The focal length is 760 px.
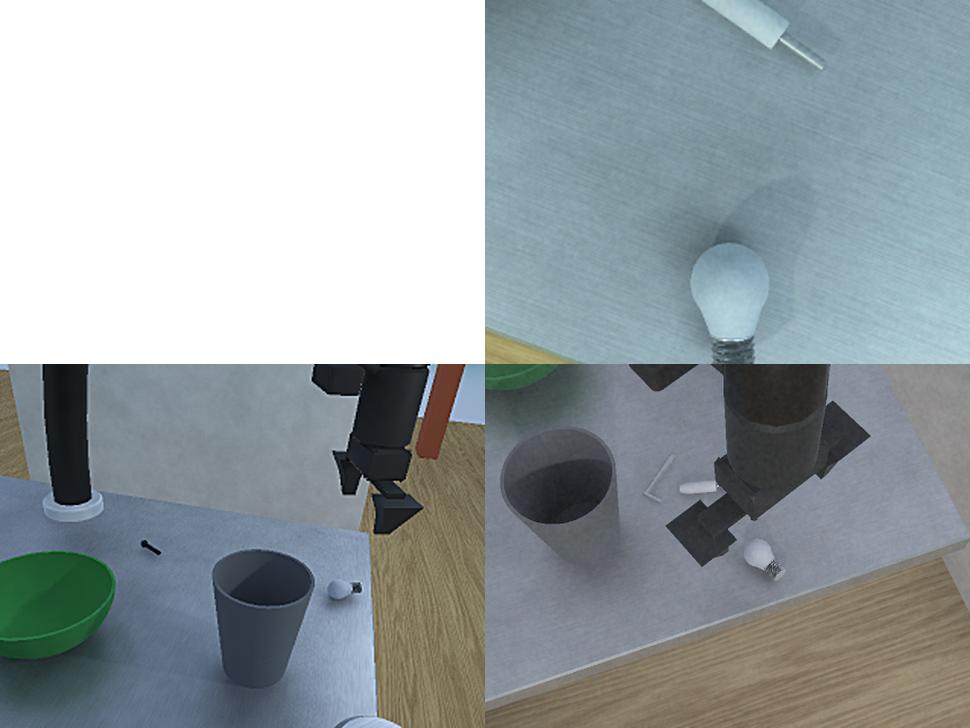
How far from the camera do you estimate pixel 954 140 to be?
260 mm

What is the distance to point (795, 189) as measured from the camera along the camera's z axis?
25.7 centimetres

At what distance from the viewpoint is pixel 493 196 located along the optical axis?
0.249m

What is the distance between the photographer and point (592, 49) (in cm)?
24.7

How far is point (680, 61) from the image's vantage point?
0.819ft

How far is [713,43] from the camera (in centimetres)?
25.0

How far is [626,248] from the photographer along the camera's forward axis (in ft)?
0.834

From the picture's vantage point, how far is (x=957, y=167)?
26.1 cm
